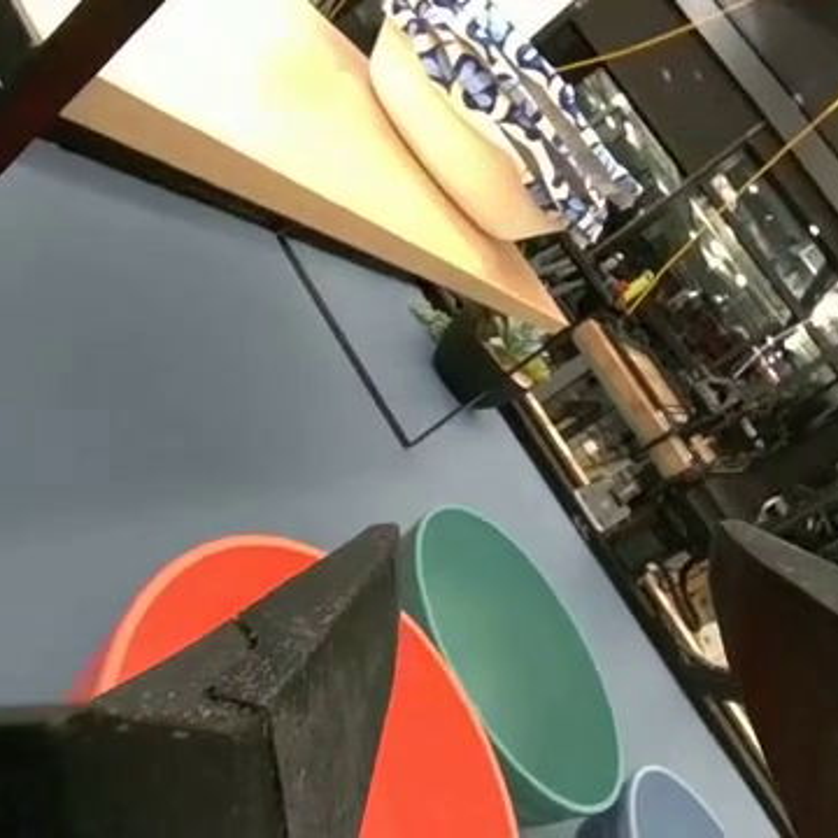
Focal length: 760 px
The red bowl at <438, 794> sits 7.1 in from the gripper's fingertips.
